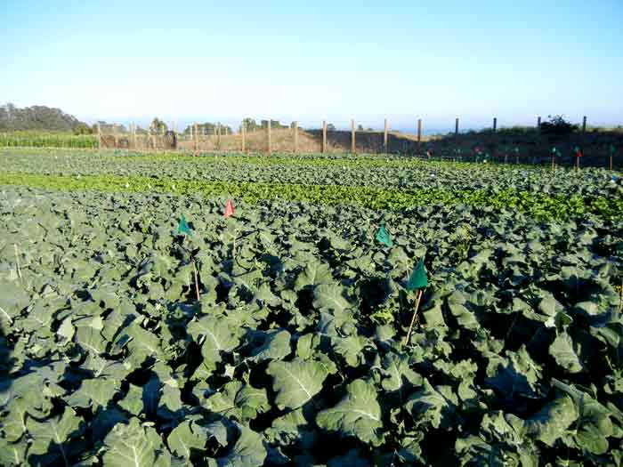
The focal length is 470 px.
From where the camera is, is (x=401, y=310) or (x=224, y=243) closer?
(x=401, y=310)

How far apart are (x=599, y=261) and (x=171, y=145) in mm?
43235

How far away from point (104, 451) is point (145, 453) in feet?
0.60

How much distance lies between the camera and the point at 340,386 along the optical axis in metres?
2.78

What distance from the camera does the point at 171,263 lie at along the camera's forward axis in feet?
19.1

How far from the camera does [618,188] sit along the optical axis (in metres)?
13.5

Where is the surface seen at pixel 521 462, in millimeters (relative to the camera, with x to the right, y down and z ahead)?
(962, 1054, 2137)

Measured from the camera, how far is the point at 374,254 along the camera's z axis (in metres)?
5.82

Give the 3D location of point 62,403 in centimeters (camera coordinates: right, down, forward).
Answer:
(-155, 106, 290)

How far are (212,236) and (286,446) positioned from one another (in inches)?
206

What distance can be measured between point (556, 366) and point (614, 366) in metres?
0.37

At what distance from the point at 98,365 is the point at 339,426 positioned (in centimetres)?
178

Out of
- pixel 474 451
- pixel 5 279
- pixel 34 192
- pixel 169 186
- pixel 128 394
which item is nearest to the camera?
pixel 474 451

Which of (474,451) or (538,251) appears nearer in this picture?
(474,451)

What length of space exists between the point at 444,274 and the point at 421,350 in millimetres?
1792

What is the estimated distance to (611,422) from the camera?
2.36 meters

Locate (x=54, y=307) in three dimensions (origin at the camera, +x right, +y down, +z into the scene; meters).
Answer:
(-2.31, 0.67, 4.20)

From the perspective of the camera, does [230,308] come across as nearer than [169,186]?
Yes

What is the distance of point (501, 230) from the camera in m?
7.76

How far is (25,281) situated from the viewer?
4961mm

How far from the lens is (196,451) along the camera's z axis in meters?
2.35

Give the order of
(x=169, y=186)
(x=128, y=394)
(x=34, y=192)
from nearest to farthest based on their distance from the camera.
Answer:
1. (x=128, y=394)
2. (x=34, y=192)
3. (x=169, y=186)

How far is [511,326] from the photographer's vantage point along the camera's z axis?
3770mm
